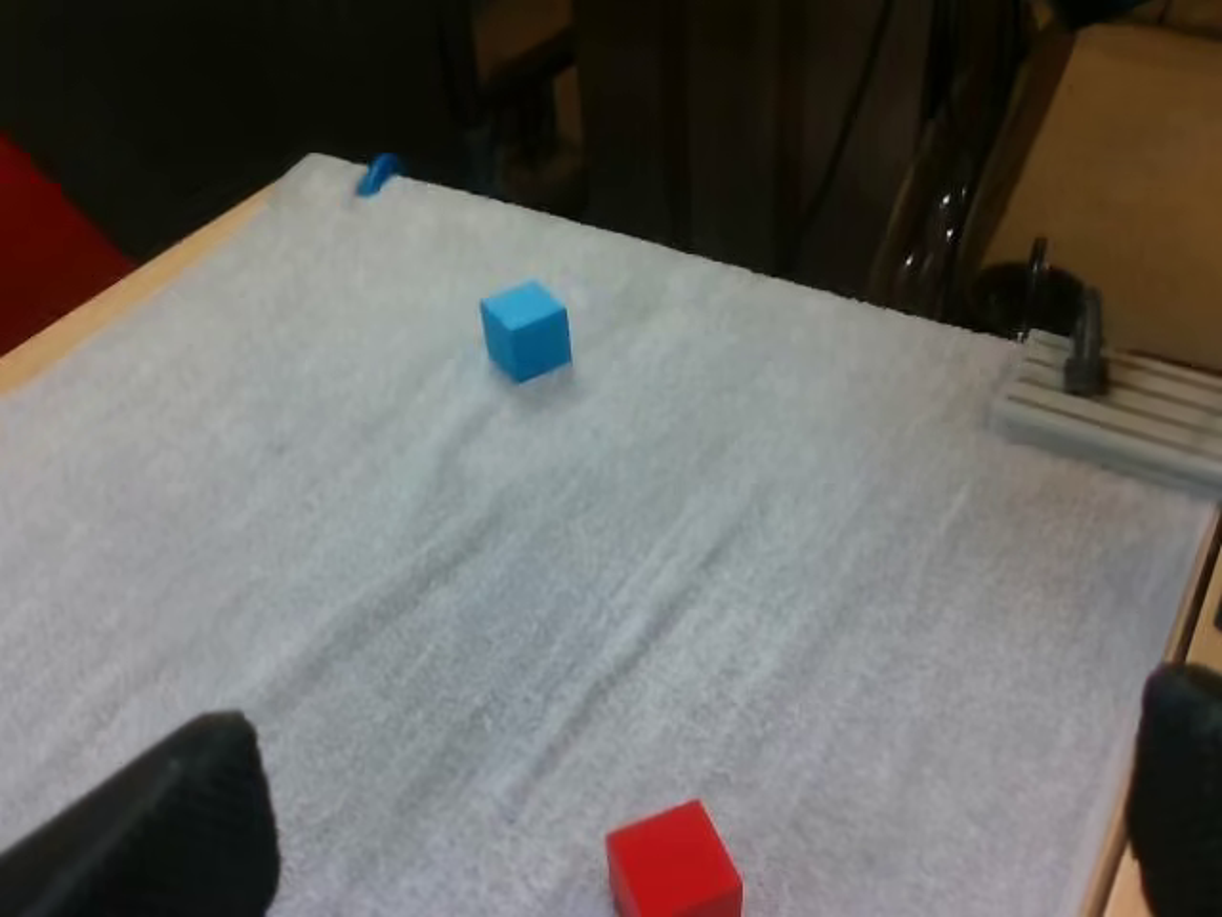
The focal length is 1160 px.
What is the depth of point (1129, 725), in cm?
42.2
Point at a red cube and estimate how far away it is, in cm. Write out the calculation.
Position in the image: (674, 864)
Edge pixels: (608, 857), (732, 857)
Size in pixels = 732 - 608 = 124 px
True size ≈ 3.7 cm
Depth = focal length × true size / size in pixels = 1160 × 3.7 / 124 = 34.6 cm
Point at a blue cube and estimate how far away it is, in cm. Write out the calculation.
Position in the image: (526, 329)
Edge pixels: (512, 286), (542, 375)
Size in pixels = √((542 - 512)² + (375 - 286)²) = 94 px
True size ≈ 4.9 cm
Depth = focal length × true size / size in pixels = 1160 × 4.9 / 94 = 60.5 cm
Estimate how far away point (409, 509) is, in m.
0.516
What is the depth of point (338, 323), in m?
0.624
